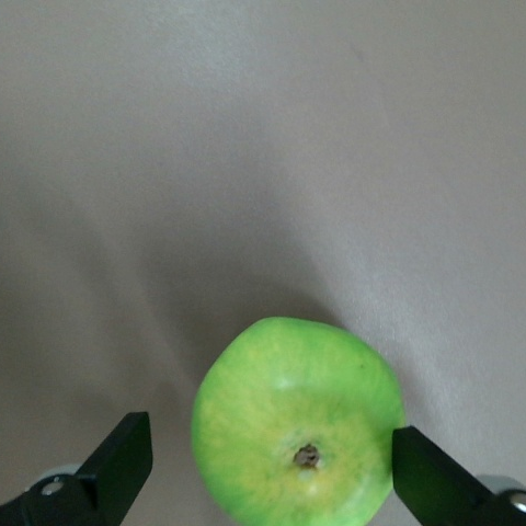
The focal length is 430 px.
Q: What's the depth of the apple at <297, 413> in this frame?
A: 13.1 cm
Q: In the eye-in-hand camera, how far vertically is the apple at <297, 413> from the gripper's approach line?
A: up 1.7 cm
Q: What lateral correction lines the TCP up with the apple at <297, 413>?
A: right 0.8 cm
